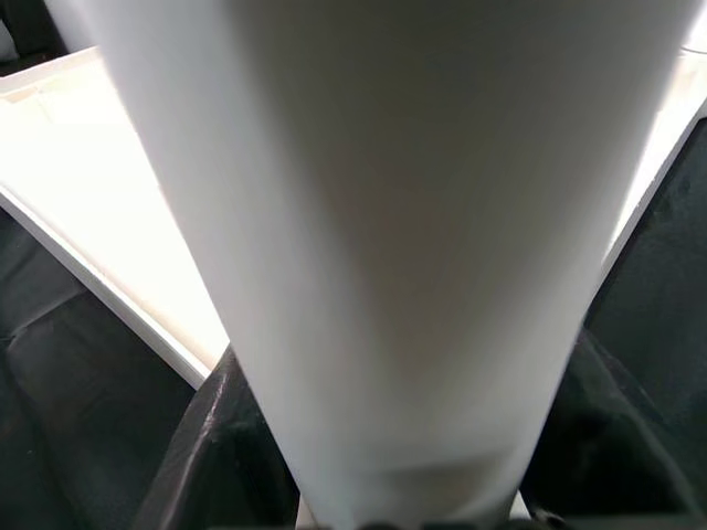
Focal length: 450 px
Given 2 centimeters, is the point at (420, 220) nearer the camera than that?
No.
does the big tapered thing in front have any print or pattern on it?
No, plain and smooth
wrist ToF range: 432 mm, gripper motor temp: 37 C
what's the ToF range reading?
The wrist ToF range reads 432 mm.
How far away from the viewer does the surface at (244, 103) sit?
4.3 centimeters.
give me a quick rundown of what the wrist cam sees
A large, smooth, whitish tapered object fills the middle of the view, narrowing toward the bottom. Behind it is a brightly lit, overexposed white area with a pale raised edge, and dark material covers both lower sides.
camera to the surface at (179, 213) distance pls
5.6 centimeters.
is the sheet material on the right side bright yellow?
No, it's black
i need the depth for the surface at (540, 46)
3.9 centimeters.
